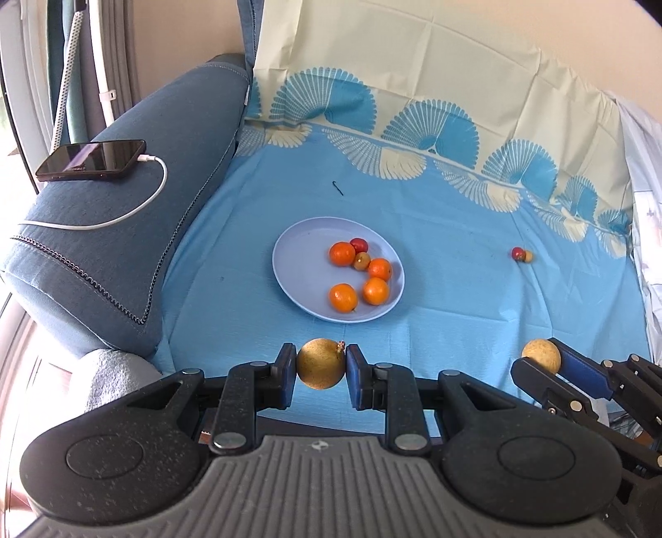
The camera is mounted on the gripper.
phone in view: yes
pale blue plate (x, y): (x=298, y=265)
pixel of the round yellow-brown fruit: (x=321, y=364)
